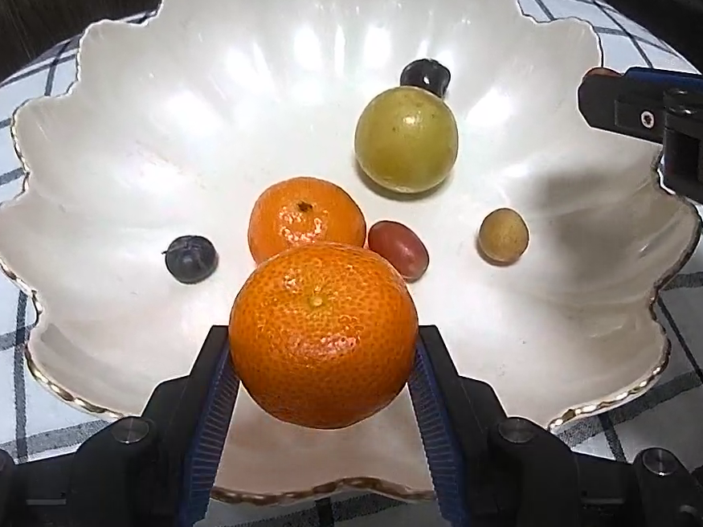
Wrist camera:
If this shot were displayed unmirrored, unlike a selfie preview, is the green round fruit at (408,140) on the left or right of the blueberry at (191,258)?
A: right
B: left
A

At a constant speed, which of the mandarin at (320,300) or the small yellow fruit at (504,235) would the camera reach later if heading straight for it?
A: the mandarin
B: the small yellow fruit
B

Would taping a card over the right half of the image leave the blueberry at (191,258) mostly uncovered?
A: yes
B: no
A

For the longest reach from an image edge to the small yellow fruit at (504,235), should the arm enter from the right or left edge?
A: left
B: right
A

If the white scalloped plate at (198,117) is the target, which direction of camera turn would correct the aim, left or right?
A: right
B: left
B

